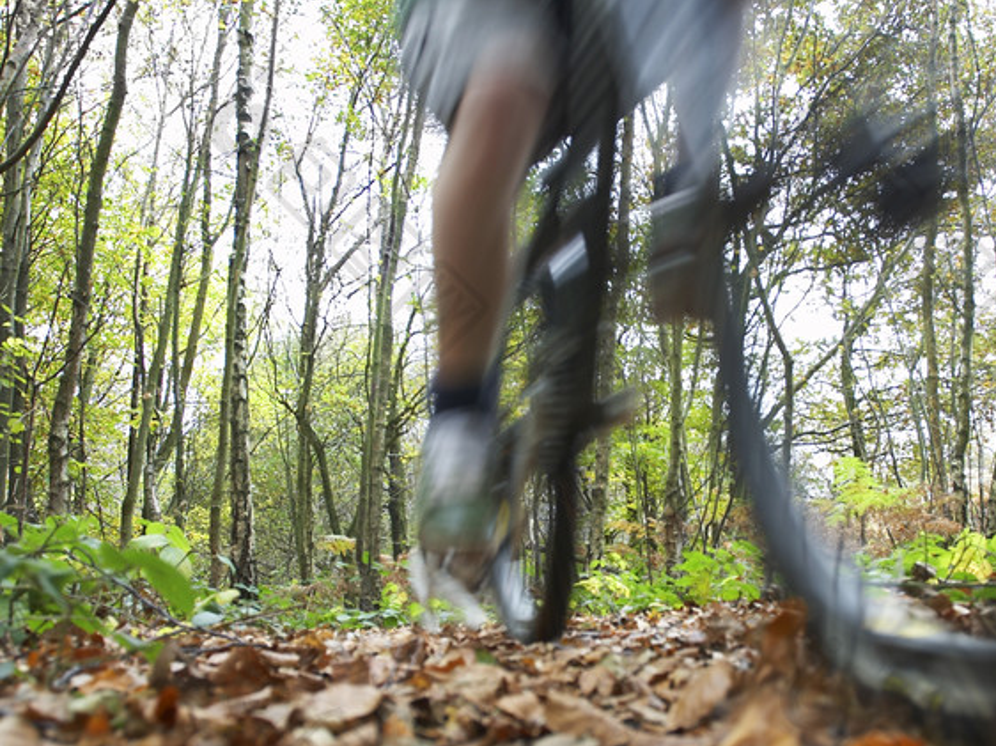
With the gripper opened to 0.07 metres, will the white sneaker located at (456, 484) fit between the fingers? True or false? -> false
